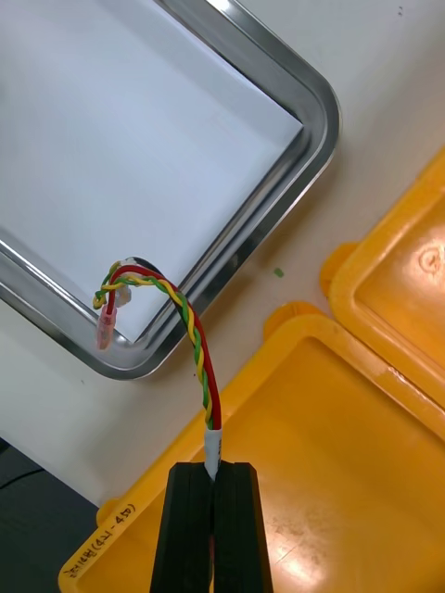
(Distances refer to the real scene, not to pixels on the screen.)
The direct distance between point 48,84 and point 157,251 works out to 14 cm.
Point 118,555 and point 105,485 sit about 6 cm from each other.
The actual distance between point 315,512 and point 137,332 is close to 23 cm.
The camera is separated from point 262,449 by 32 cm.
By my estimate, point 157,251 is 29 cm from the camera.
